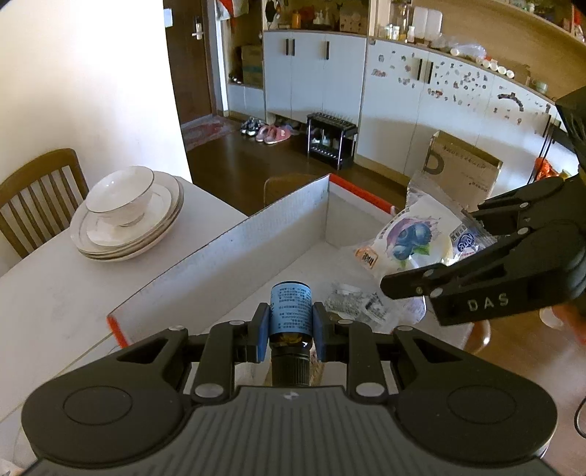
Prompt: How far does the camera sit from the packet seen at (418, 238)? Tell me briefly.
Response: I'd estimate 16.3 cm.

Prompt: How far does the camera sit from the open cardboard box seen at (227, 245)? Tell me briefly.
Response: I'd estimate 24.3 cm.

Prompt: How far does the camera sit from the paper bag seen at (462, 168)? Tell me briefly.
Response: I'd estimate 123.7 cm.

Prompt: How far does the camera sit from the white bowl seen at (121, 194)? Tell me briefly.
Response: I'd estimate 33.8 cm.

